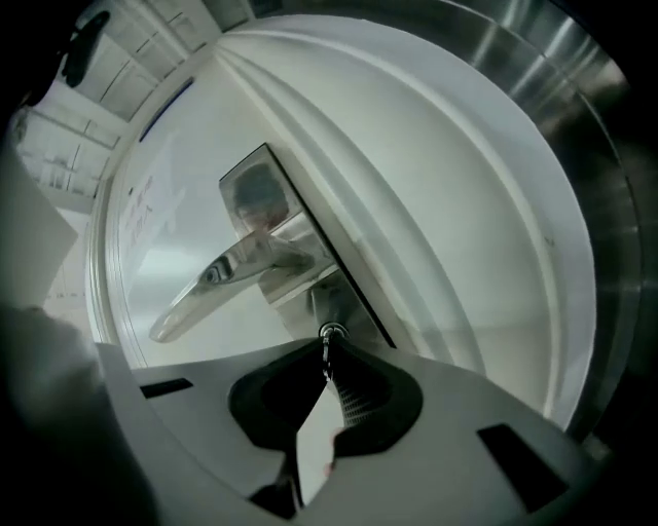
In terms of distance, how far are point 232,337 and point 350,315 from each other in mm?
128

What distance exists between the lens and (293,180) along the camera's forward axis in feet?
0.426

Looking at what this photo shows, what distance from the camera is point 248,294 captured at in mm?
137

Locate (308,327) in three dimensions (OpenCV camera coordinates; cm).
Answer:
(-1.6, 5.1, 11.7)

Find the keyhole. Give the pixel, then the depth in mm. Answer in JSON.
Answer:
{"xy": [331, 333], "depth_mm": 111}

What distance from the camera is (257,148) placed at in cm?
13.9

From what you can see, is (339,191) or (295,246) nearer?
(339,191)

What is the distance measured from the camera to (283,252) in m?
0.085

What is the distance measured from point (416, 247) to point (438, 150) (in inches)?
2.39

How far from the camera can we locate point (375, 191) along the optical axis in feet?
0.286

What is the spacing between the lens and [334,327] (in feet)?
0.366

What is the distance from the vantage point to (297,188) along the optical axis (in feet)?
0.423

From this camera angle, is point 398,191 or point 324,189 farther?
point 324,189

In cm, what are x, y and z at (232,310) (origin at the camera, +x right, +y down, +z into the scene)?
(-9.9, 5.0, 14.1)

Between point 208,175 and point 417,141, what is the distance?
22.5 centimetres

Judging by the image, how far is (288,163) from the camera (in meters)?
0.132

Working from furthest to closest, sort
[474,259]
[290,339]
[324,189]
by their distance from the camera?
[290,339] → [324,189] → [474,259]

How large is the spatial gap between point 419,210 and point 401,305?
2.31 inches
